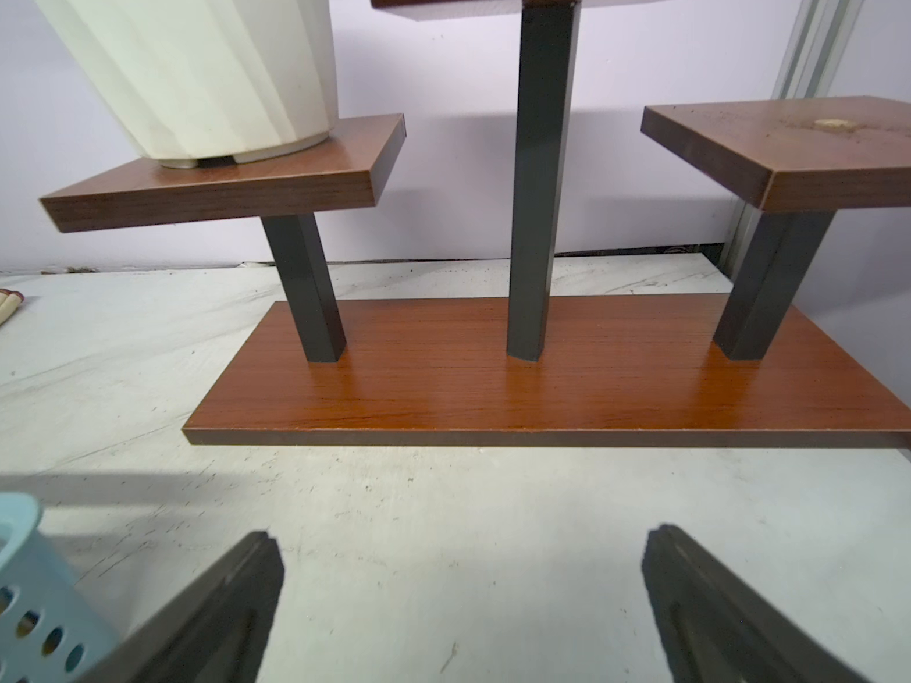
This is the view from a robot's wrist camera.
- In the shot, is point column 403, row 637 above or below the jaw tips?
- below
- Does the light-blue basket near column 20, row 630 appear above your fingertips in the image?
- no
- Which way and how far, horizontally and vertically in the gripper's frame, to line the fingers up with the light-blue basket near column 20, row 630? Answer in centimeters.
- 15 centimeters left / 6 centimeters down
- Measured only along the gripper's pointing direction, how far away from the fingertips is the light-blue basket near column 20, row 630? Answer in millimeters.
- 14 millimeters
